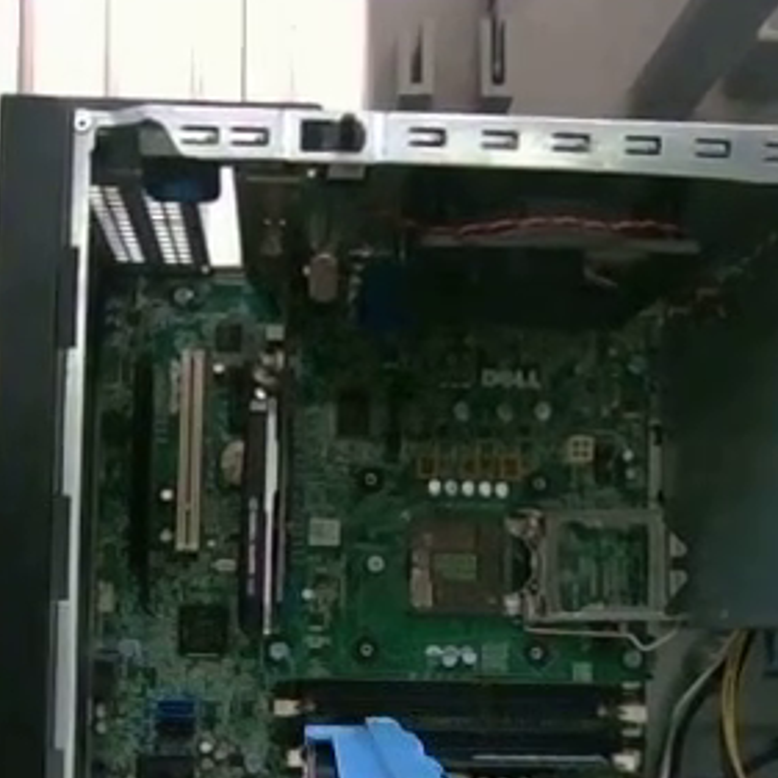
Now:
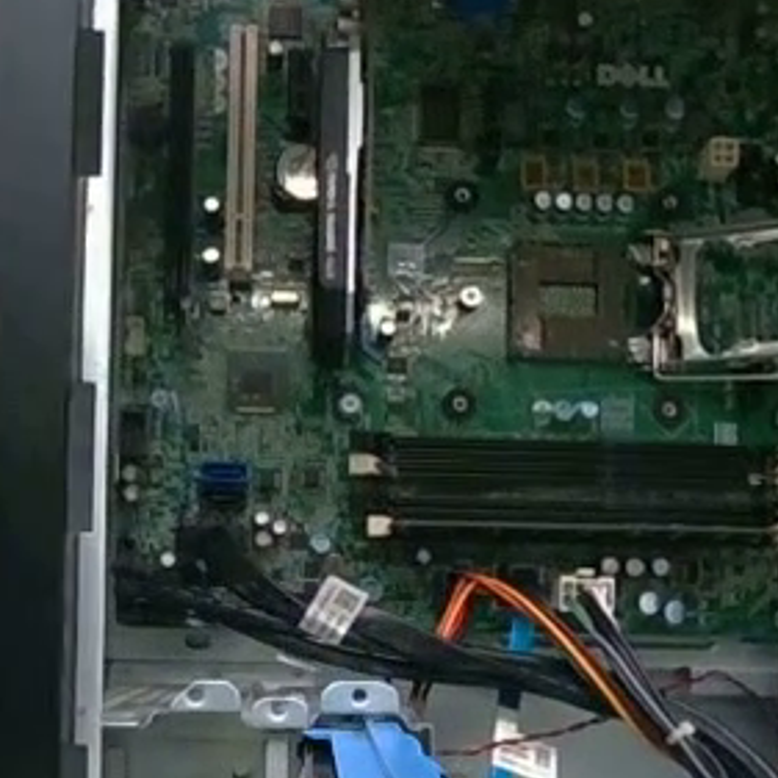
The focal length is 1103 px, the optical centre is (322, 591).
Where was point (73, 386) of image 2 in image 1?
[46, 751]
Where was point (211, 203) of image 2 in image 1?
[166, 490]
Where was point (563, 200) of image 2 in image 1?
[451, 486]
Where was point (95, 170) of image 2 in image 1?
[62, 594]
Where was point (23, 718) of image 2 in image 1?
out of view
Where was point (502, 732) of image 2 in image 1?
out of view
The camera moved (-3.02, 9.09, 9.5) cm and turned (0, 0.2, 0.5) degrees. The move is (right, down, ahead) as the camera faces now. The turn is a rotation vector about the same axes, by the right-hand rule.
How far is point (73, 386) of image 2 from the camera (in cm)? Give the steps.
Same point in image 1: (46, 751)
Lens distortion: small
With the camera's turn undone = (46, 751) rotated by (0, -0.2, -0.5) degrees = (43, 754)
Parallax in y = 754 − 386 = 368 px
Pixels from centre = 754 − 591 = 163 px
Depth = (focal length × move down − pixels from centre × move ahead) ÷ parallax = (1103 × 9.09 − 163 × 9.5) ÷ 368 = (10026.27 − 1548.5) ÷ 368 = 8477.77 ÷ 368 = 23.0 cm
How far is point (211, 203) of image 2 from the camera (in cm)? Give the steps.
Same point in image 1: (166, 490)
Lens distortion: small
With the camera's turn undone = (166, 490) rotated by (0, -0.2, -0.5) degrees = (161, 491)
Parallax in y = 491 − 203 = 288 px
Pixels from centre = 491 − 591 = -100 px
Depth = (focal length × move down − pixels from centre × move ahead) ÷ parallax = (1103 × 9.09 − (-100) × 9.5) ÷ 288 = (10026.27 − (-950)) ÷ 288 = 10976.27 ÷ 288 = 38.1 cm
